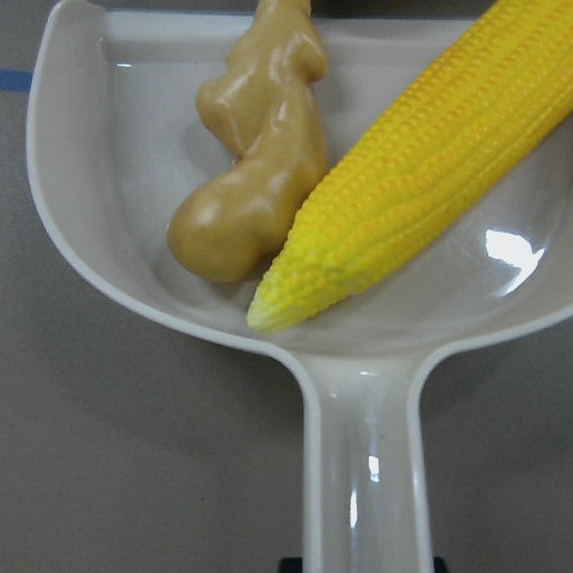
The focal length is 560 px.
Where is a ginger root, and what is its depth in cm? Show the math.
Pixel: (253, 167)
Edges: (208, 129), (324, 154)
Apparent size = sqrt((324 - 208)**2 + (154 - 129)**2) = 119 px
Physical size ~ 4.5 cm
Depth = focal length * physical size / apparent size = 560 * 4.5 / 119 = 21.2 cm
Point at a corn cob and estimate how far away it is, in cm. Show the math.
Pixel: (453, 155)
Edges: (387, 108), (475, 202)
Apparent size = sqrt((475 - 387)**2 + (202 - 108)**2) = 129 px
Physical size ~ 4.7 cm
Depth = focal length * physical size / apparent size = 560 * 4.7 / 129 = 20.4 cm
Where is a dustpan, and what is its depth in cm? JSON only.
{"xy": [365, 479], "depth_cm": 14.7}
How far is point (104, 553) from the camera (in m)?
0.197
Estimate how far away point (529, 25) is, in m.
0.202
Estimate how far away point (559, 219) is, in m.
0.224
